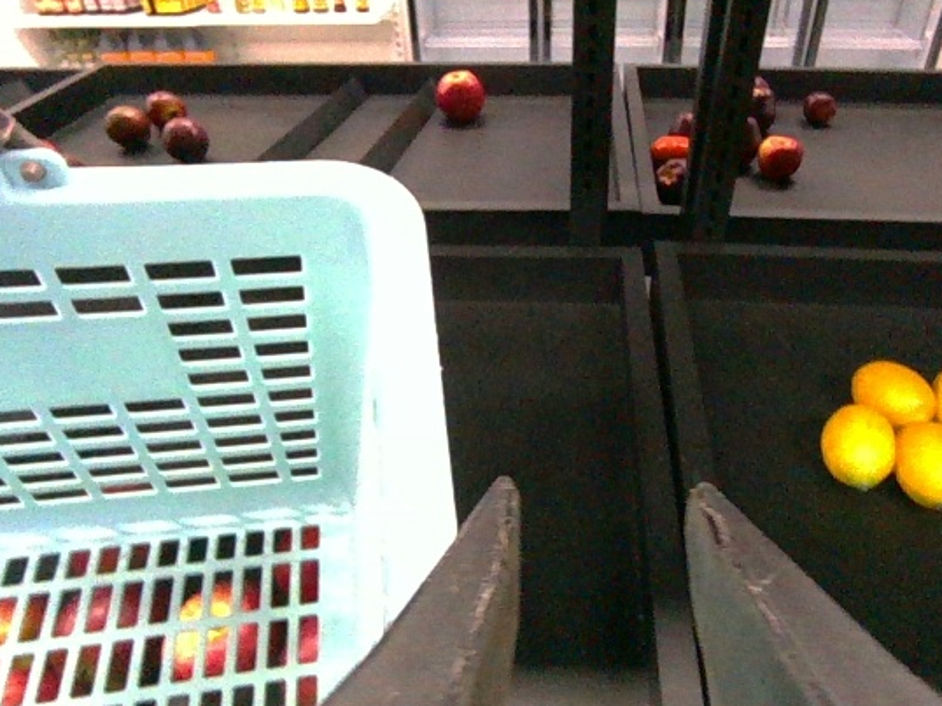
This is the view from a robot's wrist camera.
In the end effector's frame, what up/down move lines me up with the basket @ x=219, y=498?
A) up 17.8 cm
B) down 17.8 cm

B

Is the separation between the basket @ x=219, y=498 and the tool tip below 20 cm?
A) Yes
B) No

B

